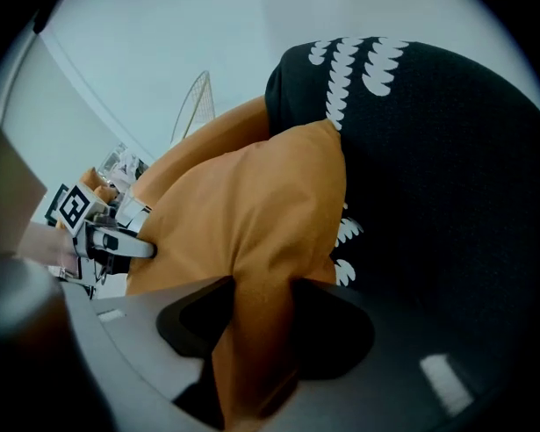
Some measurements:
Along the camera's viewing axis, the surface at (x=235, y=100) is 75.2 centimeters out.
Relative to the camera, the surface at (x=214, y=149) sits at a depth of 34.5 centimeters.
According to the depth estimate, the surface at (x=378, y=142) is 13.9 centimeters from the camera.
